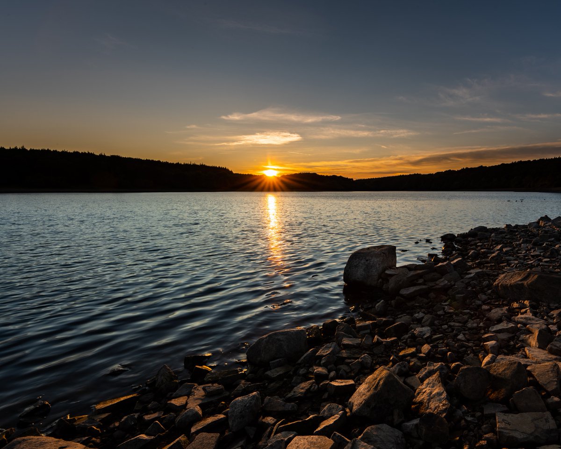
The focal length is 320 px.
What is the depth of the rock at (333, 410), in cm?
447.3
